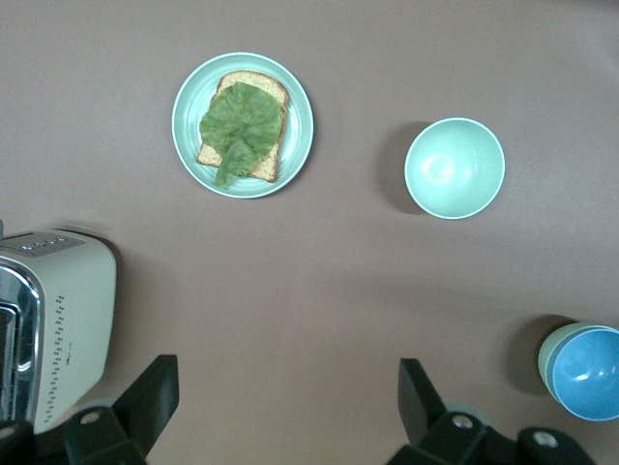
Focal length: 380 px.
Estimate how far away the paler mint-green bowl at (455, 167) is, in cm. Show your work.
Actual span ≈ 13.2 cm
Edges: (419, 204), (490, 132)
Span in pixels = √((490 − 419)² + (204 − 132)²) = 101 px
Distance = focal length × actual span / span in pixels = 380 × 13.2 / 101 = 49.7 cm
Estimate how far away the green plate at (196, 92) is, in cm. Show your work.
Actual span ≈ 20.2 cm
Edges: (242, 52), (242, 198)
Span in pixels = 198 − 52 = 146 px
Distance = focal length × actual span / span in pixels = 380 × 20.2 / 146 = 52.6 cm
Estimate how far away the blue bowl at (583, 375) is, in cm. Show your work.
Actual span ≈ 12.4 cm
Edges: (583, 331), (583, 418)
Span in pixels = 418 − 331 = 87 px
Distance = focal length × actual span / span in pixels = 380 × 12.4 / 87 = 54.2 cm
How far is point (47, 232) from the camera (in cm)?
54.6
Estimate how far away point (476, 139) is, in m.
0.513
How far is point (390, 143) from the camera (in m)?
0.552
